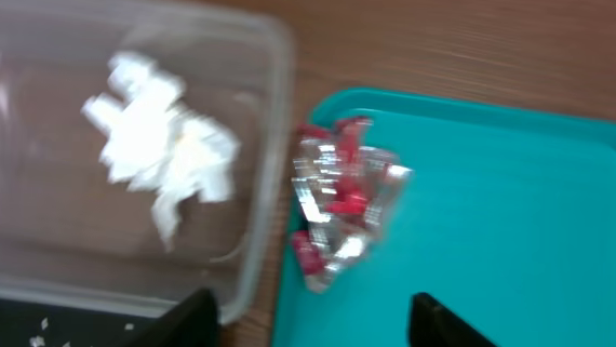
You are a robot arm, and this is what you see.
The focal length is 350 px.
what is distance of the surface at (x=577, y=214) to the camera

11.5 inches

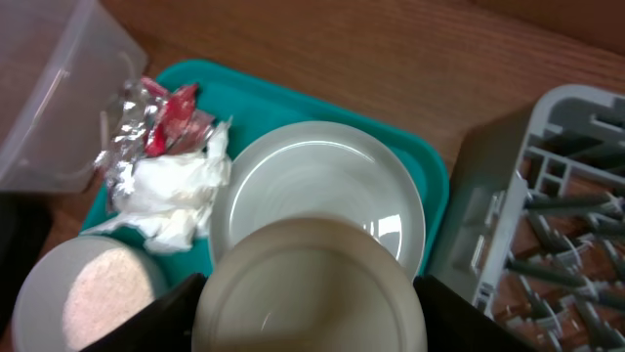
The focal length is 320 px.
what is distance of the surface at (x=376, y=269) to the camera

3.0 inches

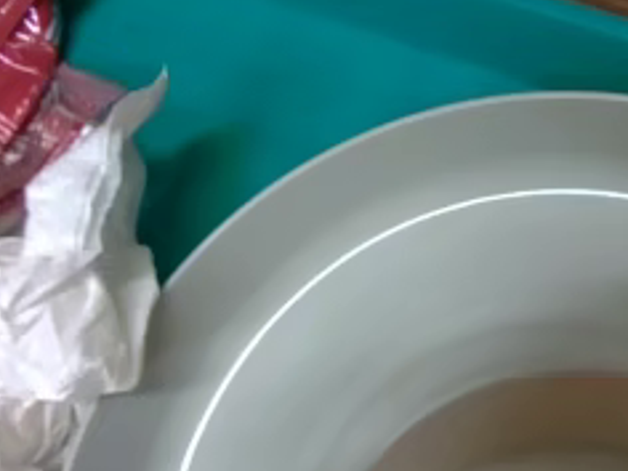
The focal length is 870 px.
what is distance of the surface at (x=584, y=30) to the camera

6.8 inches

